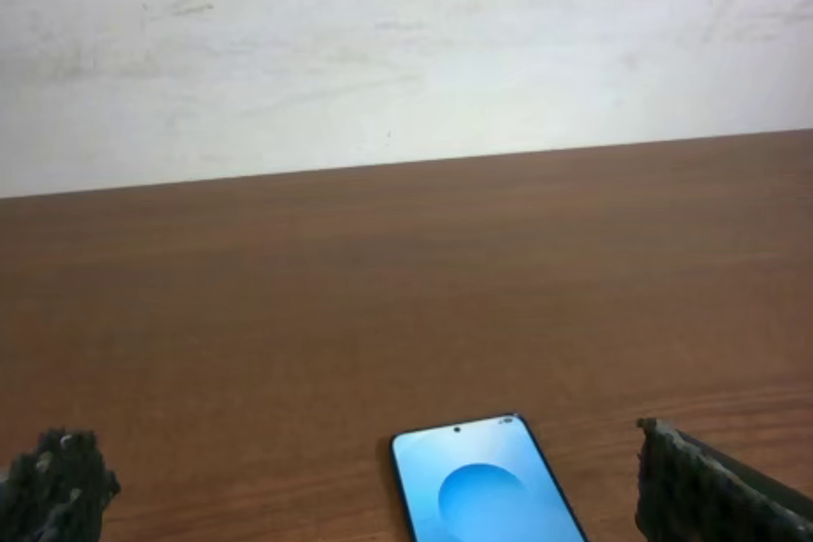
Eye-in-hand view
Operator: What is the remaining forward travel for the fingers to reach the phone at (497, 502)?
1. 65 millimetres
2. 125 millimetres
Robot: 2
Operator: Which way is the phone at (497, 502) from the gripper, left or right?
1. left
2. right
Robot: 2
